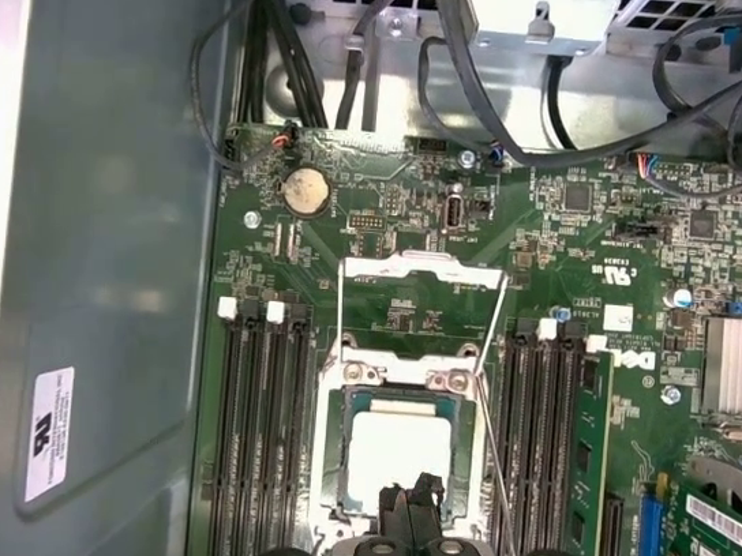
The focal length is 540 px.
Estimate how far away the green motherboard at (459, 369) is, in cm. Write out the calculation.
Actual size ≈ 22.9 cm
Endpoints: (205, 353), (710, 386)
Size in pixels = √((710 - 205)² + (386 - 353)²) = 506 px
Depth = focal length × actual size / size in pixels = 540 × 22.9 / 506 = 24.4 cm
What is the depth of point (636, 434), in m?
0.244
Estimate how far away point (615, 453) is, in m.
0.244
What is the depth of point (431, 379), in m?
0.238
